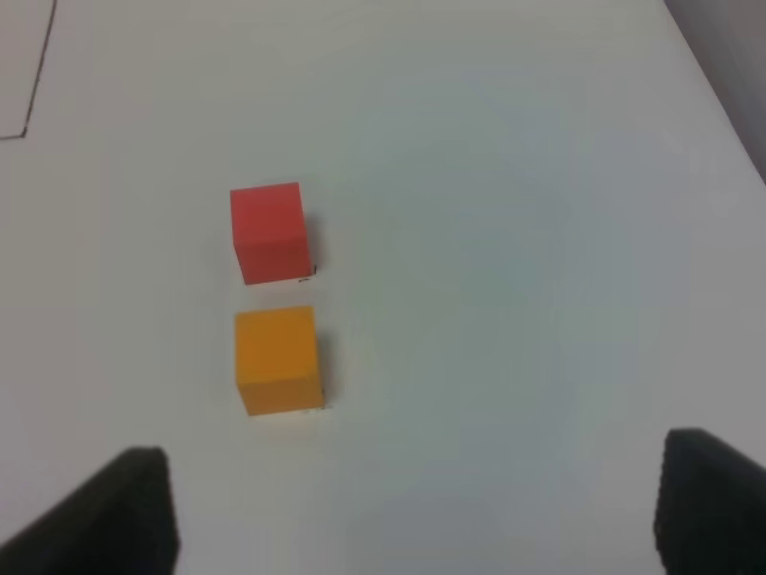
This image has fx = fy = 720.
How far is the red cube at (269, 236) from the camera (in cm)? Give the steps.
True size ≈ 5.5 cm
Endpoints: (263, 187), (276, 281)
Size in the image = √((276 - 263)² + (281 - 187)²) = 95 px
Depth = focal length · true size / size in the image = 720 · 5.5 / 95 = 41.7 cm
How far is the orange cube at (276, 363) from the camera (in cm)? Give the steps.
True size ≈ 5.2 cm
Endpoints: (270, 311), (282, 411)
Size in the image = √((282 - 270)² + (411 - 311)²) = 101 px
Depth = focal length · true size / size in the image = 720 · 5.2 / 101 = 37.1 cm
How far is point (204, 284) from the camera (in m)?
0.428
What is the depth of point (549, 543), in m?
0.339
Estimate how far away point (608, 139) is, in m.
0.487
